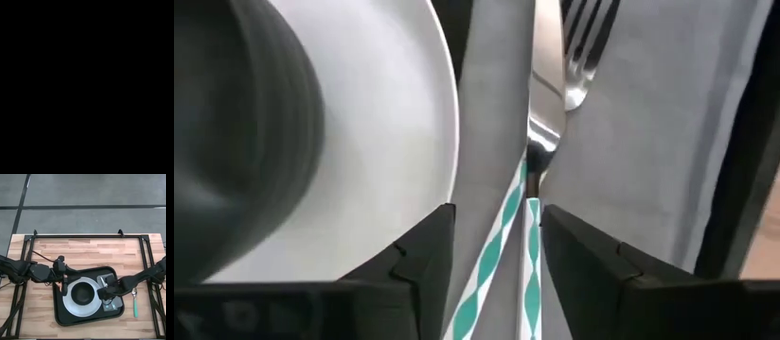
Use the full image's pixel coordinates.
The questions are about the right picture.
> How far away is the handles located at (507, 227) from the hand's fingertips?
About 5.2 cm from the handles located at (507, 227).
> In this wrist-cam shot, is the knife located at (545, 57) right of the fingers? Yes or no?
yes
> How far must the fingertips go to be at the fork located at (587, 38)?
It measures 9.6 cm.
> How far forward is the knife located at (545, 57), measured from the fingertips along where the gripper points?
Approximately 6.1 cm.
